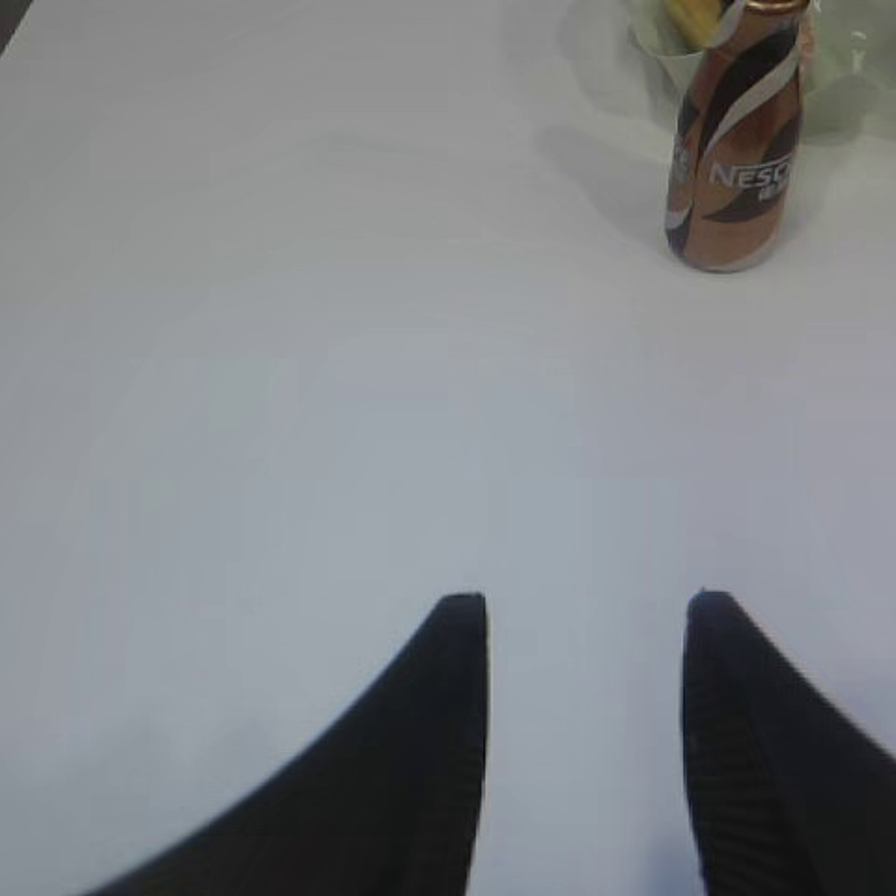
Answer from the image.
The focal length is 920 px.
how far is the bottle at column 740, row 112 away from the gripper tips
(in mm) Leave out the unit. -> 349
